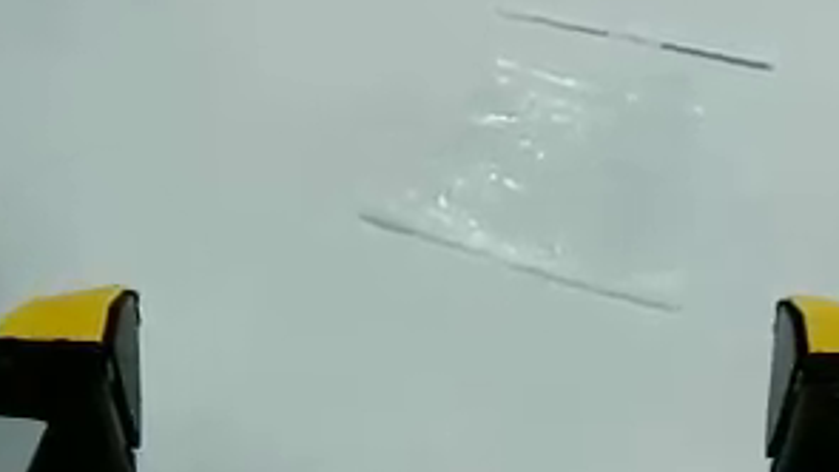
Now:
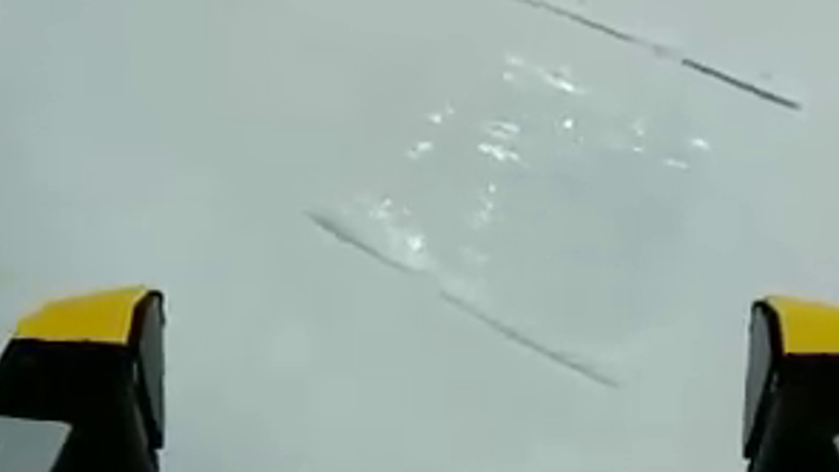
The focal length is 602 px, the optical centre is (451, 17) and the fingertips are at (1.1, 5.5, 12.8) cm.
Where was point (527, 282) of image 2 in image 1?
[568, 240]
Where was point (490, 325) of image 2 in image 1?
[548, 279]
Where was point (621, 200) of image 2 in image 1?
[633, 164]
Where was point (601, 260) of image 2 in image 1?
[629, 214]
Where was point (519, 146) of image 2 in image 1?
[527, 134]
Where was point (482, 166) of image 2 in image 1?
[497, 155]
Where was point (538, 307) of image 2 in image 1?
[584, 258]
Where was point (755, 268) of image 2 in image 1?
[768, 204]
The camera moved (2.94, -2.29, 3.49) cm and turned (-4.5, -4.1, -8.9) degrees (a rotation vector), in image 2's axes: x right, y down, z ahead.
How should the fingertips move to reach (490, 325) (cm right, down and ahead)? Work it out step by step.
Same point in image 1: (548, 279)
Lens distortion: too large to triangulate
Estimated depth ≈ 24.3 cm
Right of the camera ≈ 1.7 cm
Down from the camera ≈ 13.7 cm
Offset = (right, down, depth) − fingertips = (1.7, 13.7, 24.3) − (1.1, 5.5, 12.8) = (0.6, 8.2, 11.5) cm
Is that point where the fingertips would close? no
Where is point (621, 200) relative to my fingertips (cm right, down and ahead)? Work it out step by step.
Same point in image 1: (633, 164)
Lens distortion: small
Corrected for the turn = (633, 164) rotated by (4.5, 4.1, 8.9) degrees = (656, 147)
Parallax in y = 147 − 200 = -53 px
Pixels from centre = 147 − 17 = 130 px
Depth = (focal length × move down − pixels from centre × move ahead) / parallax = (602 × (-2.29) − 130 × 3.49) / (-53) = (-1378.58 − 453.7) / (-53) = -1832.28 / (-53) = 34.6 cm
Right of the camera ≈ 10.4 cm
Down from the camera ≈ 11.2 cm
Offset = (right, down, depth) − fingertips = (10.4, 11.2, 34.6) − (1.1, 5.5, 12.8) = (9.3, 5.7, 21.8) cm
Is that point where the fingertips would close? no
